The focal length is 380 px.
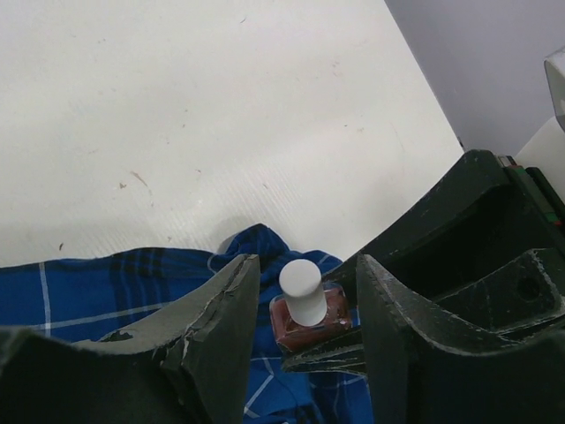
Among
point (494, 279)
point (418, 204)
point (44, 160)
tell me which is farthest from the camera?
point (44, 160)

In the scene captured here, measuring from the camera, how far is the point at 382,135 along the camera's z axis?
529 mm

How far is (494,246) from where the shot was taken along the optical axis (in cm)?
15.1

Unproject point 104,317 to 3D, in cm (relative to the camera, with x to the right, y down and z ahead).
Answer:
(-12.3, 7.4, 27.5)

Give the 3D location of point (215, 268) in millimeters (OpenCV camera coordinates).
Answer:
(-56, 49, 333)

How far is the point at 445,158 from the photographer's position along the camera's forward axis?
59.0 cm

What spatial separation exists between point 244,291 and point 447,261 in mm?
106

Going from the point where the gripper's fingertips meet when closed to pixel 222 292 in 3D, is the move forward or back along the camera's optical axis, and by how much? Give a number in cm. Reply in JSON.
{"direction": "back", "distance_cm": 4.7}

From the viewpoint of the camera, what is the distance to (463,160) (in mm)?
153

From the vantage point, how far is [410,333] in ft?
0.24

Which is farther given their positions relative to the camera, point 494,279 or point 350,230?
point 350,230

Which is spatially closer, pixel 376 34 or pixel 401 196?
pixel 401 196

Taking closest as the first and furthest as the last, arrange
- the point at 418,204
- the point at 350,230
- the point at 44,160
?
1. the point at 418,204
2. the point at 44,160
3. the point at 350,230

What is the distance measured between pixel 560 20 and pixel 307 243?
1.548 ft

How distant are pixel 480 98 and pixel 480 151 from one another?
54.5 cm

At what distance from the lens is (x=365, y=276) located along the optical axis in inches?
4.75

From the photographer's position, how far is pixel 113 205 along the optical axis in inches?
13.26

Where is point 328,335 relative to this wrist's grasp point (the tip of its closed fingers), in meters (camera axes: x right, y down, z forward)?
(0.011, 0.034, 0.018)

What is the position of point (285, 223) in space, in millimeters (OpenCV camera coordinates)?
(4, 12, 418)

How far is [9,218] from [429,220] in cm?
30.1

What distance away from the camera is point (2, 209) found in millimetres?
299

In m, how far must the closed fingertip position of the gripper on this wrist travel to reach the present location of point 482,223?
0.08

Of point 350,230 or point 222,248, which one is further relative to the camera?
point 350,230

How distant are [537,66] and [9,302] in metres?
0.68

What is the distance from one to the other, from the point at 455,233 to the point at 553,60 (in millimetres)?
76

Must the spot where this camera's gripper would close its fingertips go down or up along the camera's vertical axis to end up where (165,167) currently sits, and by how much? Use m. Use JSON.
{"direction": "up", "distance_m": 0.061}

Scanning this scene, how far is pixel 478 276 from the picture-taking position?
0.16 metres
